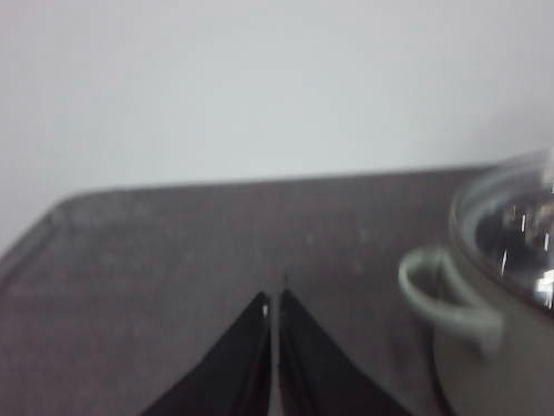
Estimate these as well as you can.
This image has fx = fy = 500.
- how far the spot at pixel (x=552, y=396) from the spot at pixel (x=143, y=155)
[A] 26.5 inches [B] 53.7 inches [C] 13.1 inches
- A
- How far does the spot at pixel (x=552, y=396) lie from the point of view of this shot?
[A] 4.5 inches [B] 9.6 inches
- B
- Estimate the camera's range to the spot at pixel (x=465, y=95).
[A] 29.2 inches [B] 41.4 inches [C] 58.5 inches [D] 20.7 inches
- A
